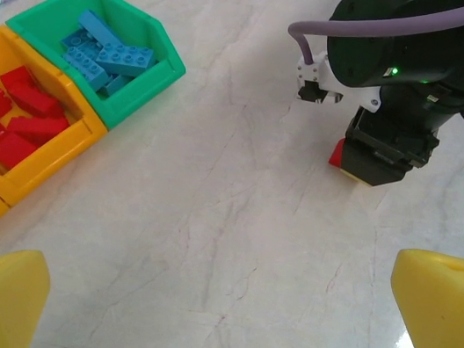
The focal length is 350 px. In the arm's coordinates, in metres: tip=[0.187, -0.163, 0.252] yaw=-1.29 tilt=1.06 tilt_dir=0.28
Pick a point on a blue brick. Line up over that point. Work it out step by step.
Blue brick: at (88, 18)
Spot straight below the gripper: (222, 341)
Gap right in the picture ≈ -0.163 m
Gap up in the picture ≈ 0.348 m
Picture right, in the arm's axes = (cos(yaw), sin(yaw)) = (cos(-1.29), sin(-1.29)) = (0.277, -0.961)
Picture up, in the arm's axes = (-sin(yaw), cos(yaw)) = (0.961, 0.277)
Move = gap right * picture right + gap up * picture up = -0.163 * (0.277, -0.961) + 0.348 * (0.961, 0.277) = (0.289, 0.253) m
New position = tip + move = (0.187, -0.163) + (0.289, 0.253) = (0.476, 0.090) m
Length of the move = sqrt(0.289^2 + 0.253^2) = 0.384 m
Already lined up (within 0.02 m)? 0.384 >= 0.02, so no
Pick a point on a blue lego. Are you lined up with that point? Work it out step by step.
Blue lego: at (94, 75)
Spot straight below the gripper: (222, 341)
Gap right in the picture ≈ -0.144 m
Gap up in the picture ≈ 0.266 m
Picture right, in the arm's axes = (cos(yaw), sin(yaw)) = (cos(-1.29), sin(-1.29)) = (0.277, -0.961)
Picture up, in the arm's axes = (-sin(yaw), cos(yaw)) = (0.961, 0.277)
Move = gap right * picture right + gap up * picture up = -0.144 * (0.277, -0.961) + 0.266 * (0.961, 0.277) = (0.216, 0.212) m
New position = tip + move = (0.187, -0.163) + (0.216, 0.212) = (0.403, 0.049) m
Length of the move = sqrt(0.216^2 + 0.212^2) = 0.303 m
Lined up (within 0.02 m)? 0.303 >= 0.02, so no
